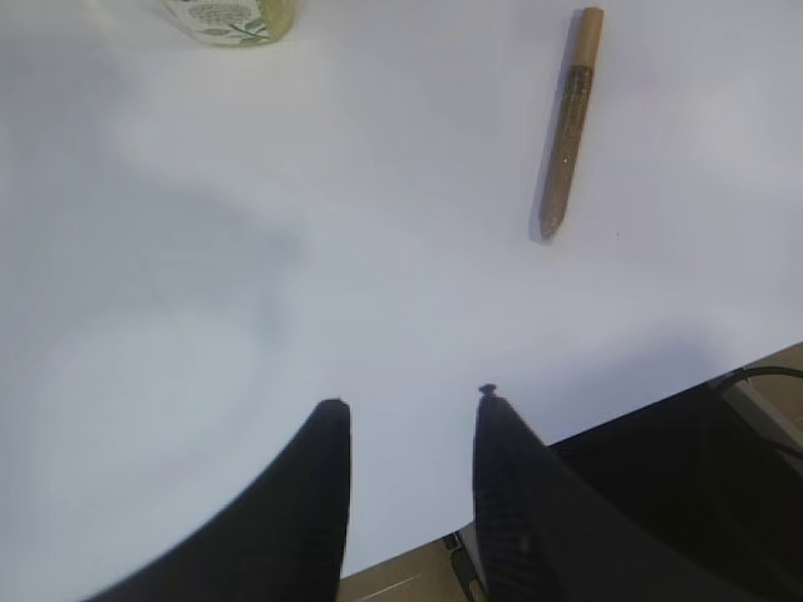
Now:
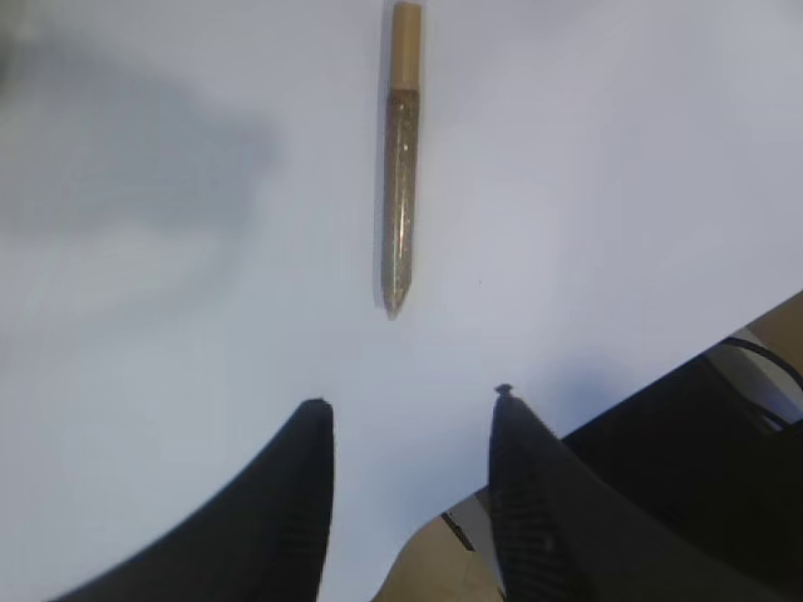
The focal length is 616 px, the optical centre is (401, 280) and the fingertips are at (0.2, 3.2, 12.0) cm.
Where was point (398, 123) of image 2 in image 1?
[574, 90]
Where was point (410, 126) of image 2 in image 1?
[583, 95]
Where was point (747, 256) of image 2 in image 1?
out of view
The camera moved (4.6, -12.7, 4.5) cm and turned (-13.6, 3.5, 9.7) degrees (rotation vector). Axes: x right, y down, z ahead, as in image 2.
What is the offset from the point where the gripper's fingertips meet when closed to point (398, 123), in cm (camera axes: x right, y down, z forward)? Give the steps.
Match in image 1: (574, 90)
Lens distortion: small
Without the rotation = (574, 90) rotated by (13.6, -3.5, -9.7) degrees = (501, -109)
Disparity in y = -109 − 123 = -232 px
Pixels from centre = -109 − 280 = -389 px
Depth = (focal length × move down − pixels from centre × move ahead) / disparity = (616 × (-12.7) − (-389) × 4.5) / (-232) = (-7823.2 − (-1750.5)) / (-232) = -6072.7 / (-232) = 26.2 cm
Right of the camera = (x − centre x) × depth / focal length = (398 − 401) × 26.2 / 616 = -0.1 cm
Down from the camera = (y − centre y) × depth / focal length = (123 − 280) × 26.2 / 616 = -6.7 cm
From the fingertips = (right, down, depth) − fingertips = (-0.1, -6.7, 26.2) − (0.2, 3.2, 12.0) = (-0.3, -9.9, 14.2) cm
Between the fingers? no
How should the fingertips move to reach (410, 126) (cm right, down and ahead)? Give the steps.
Match in image 1: (583, 95)
Lens distortion: small
Without the rotation = (583, 95) rotated by (13.6, -3.5, -9.7) degrees = (511, -104)
Disparity in y = -104 − 126 = -230 px
Pixels from centre = -104 − 280 = -384 px
Depth = (focal length × move down − pixels from centre × move ahead) / disparity = (616 × (-12.7) − (-384) × 4.5) / (-230) = (-7823.2 − (-1728)) / (-230) = -6095.2 / (-230) = 26.5 cm
Right of the camera = (x − centre x) × depth / focal length = (410 − 401) × 26.5 / 616 = 0.4 cm
Down from the camera = (y − centre y) × depth / focal length = (126 − 280) × 26.5 / 616 = -6.6 cm
From the fingertips = (right, down, depth) − fingertips = (0.4, -6.6, 26.5) − (0.2, 3.2, 12.0) = (0.2, -9.8, 14.5) cm
Between the fingers? no
